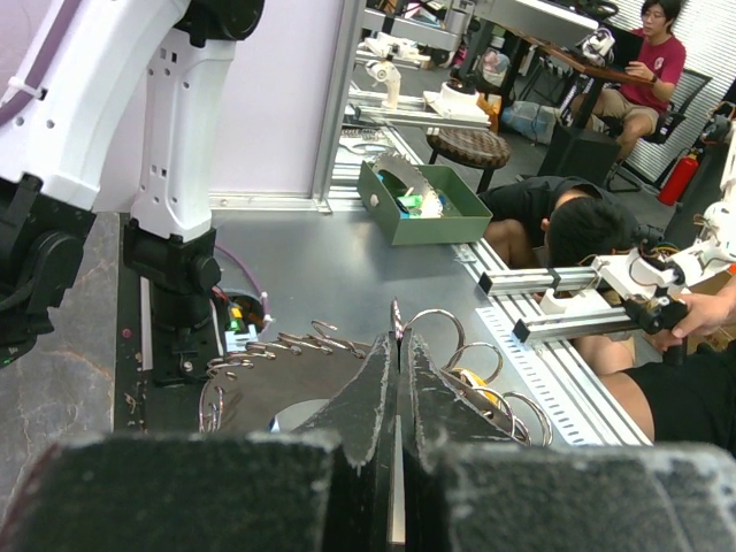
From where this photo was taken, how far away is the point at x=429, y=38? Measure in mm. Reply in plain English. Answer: Approximately 890 millimetres.
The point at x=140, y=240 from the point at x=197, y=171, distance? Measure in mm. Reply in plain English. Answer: About 94 millimetres apart.
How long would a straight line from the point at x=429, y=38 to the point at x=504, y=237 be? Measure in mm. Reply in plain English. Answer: 487 millimetres or so.
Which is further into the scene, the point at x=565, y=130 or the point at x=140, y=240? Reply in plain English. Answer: That would be the point at x=565, y=130.
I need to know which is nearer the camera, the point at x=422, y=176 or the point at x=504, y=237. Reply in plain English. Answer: The closer one is the point at x=422, y=176.
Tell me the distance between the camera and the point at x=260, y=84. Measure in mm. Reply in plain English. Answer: Depth: 777 millimetres.
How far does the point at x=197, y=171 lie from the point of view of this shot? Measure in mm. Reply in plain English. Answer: Somewhere near 491 millimetres.
